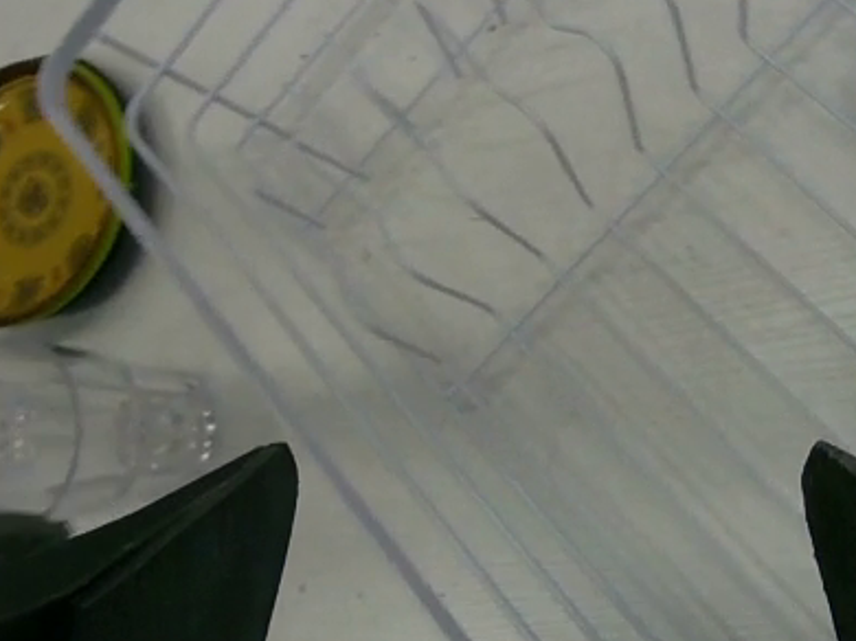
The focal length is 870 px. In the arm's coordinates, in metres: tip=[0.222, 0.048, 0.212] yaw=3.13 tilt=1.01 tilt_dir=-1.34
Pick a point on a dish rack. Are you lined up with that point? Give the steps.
Dish rack: at (545, 207)
Going straight down, the gripper lands at: (733, 423)
Offset right in the image ≈ -0.081 m
Offset up in the image ≈ 0.094 m
Image right, in the arm's axes = (cos(yaw), sin(yaw)) = (cos(3.13), sin(3.13)) = (-1.000, 0.012)
Image up, in the arm's axes = (-sin(yaw), cos(yaw)) = (-0.012, -1.000)
Move = offset right × image right + offset up × image up = -0.081 × (-1.000, 0.012) + 0.094 × (-0.012, -1.000) = (0.080, -0.095) m
New position = tip + move = (0.222, 0.048) + (0.080, -0.095) = (0.302, -0.047) m
Length of the move = √(0.080² + (-0.095)²) = 0.124 m
Lined up (within 0.02 m)? 0.124 ≥ 0.02, so no
